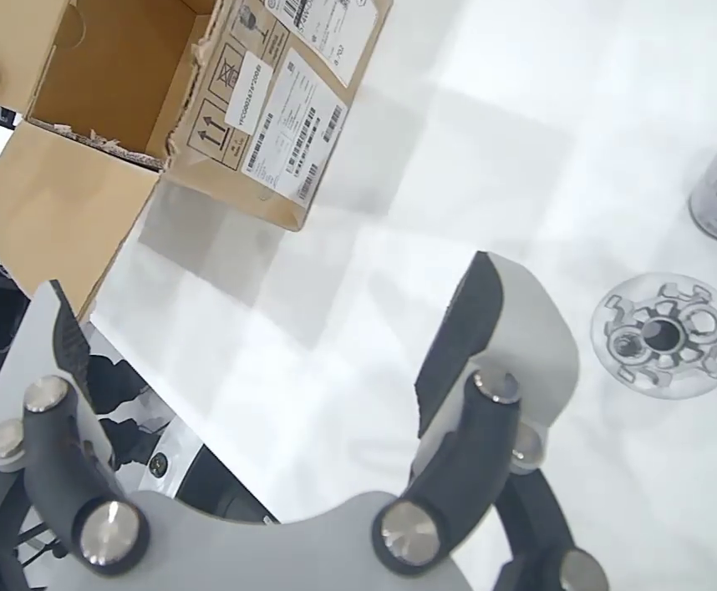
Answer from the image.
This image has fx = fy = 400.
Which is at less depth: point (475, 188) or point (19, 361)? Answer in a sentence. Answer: The closer one is point (19, 361).
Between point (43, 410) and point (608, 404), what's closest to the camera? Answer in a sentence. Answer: Point (43, 410) is the nearer one.
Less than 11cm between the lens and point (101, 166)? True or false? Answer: false
